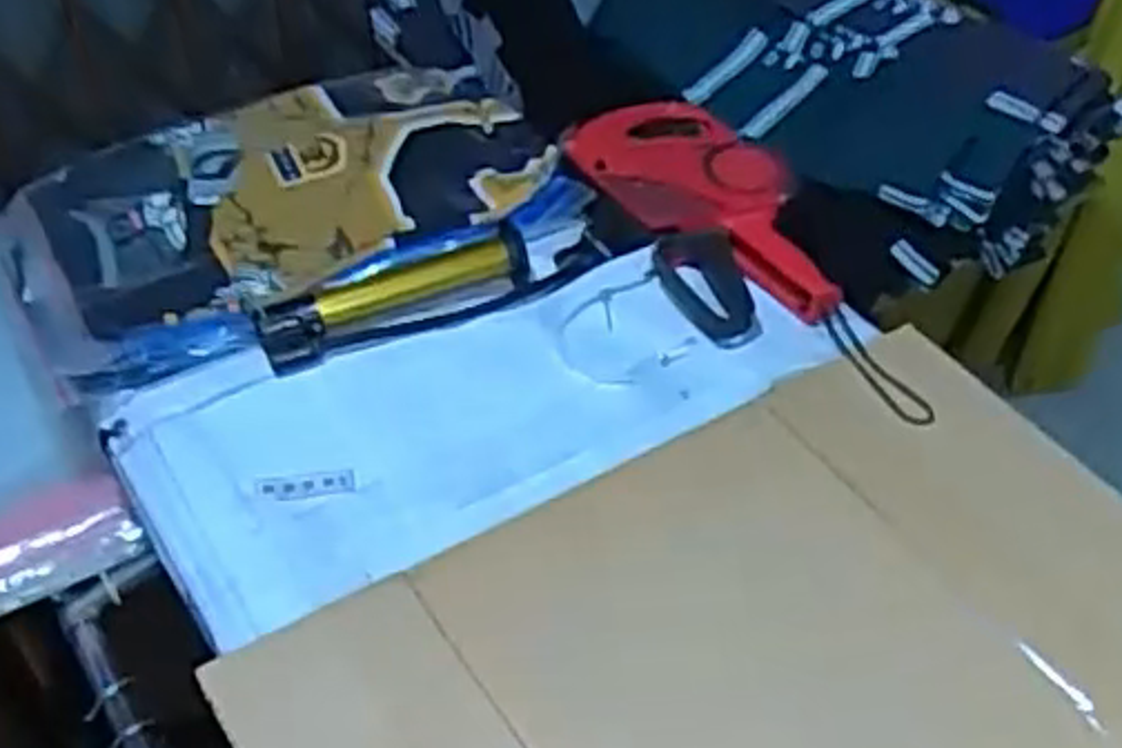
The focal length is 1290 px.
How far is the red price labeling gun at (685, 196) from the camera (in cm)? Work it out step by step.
Endpoints: (567, 133), (839, 305)
True size: about 22.6 cm
Size in pixels = sqrt((839 - 567)^2 + (305 - 133)^2) = 322 px
Distance from the camera = focal length * true size / size in pixels = 1290 * 22.6 / 322 = 90.5 cm
